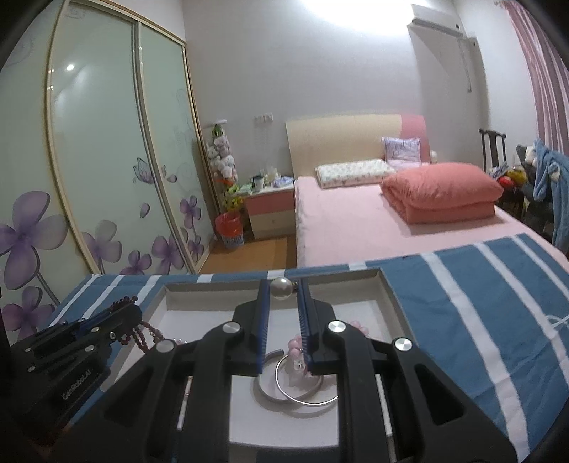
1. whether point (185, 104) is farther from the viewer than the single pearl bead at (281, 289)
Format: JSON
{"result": true}
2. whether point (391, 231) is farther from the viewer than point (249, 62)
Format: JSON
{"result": false}
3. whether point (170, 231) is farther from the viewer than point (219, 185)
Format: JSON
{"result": false}
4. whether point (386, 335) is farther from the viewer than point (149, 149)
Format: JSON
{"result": false}
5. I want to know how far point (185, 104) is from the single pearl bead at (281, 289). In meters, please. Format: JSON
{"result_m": 2.21}
